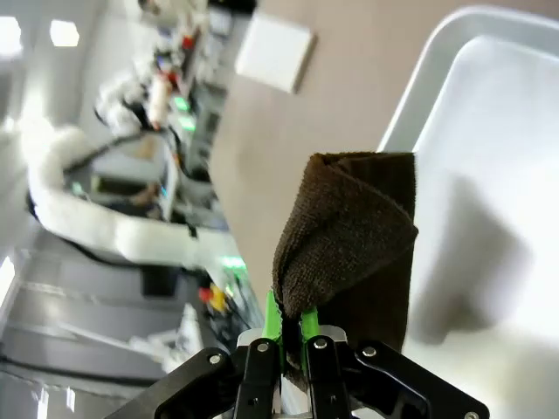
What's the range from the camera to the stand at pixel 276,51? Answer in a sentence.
In camera coordinates, the stand at pixel 276,51 has a depth of 48.6 cm.
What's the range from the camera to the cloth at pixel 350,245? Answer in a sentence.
In camera coordinates, the cloth at pixel 350,245 has a depth of 12.4 cm.
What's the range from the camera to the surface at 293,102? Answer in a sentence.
In camera coordinates, the surface at 293,102 has a depth of 51.0 cm.
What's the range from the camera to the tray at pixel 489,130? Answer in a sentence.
In camera coordinates, the tray at pixel 489,130 has a depth of 20.0 cm.
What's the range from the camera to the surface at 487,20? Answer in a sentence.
In camera coordinates, the surface at 487,20 has a depth of 17.9 cm.
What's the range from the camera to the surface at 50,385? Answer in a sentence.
In camera coordinates, the surface at 50,385 has a depth of 231.3 cm.
